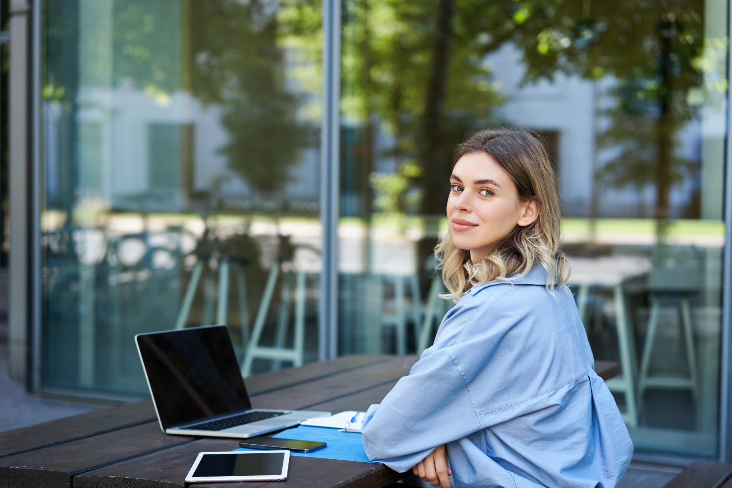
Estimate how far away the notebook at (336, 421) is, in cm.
358.2
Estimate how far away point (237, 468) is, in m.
3.223
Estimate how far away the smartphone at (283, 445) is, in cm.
337.7
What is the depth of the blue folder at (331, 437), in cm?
343.6
